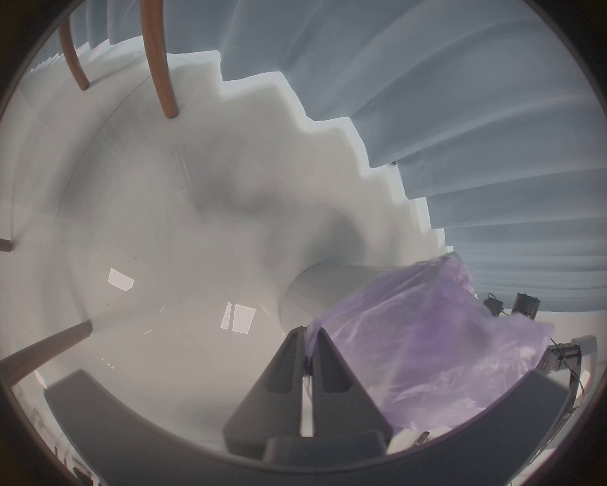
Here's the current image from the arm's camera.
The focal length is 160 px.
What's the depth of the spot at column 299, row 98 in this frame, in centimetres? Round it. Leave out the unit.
29
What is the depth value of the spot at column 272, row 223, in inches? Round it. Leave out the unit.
11
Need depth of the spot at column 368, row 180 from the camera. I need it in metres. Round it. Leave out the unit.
0.40
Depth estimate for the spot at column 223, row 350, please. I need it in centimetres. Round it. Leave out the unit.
23
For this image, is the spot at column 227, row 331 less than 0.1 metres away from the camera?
nope
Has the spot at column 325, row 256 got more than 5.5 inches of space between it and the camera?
yep
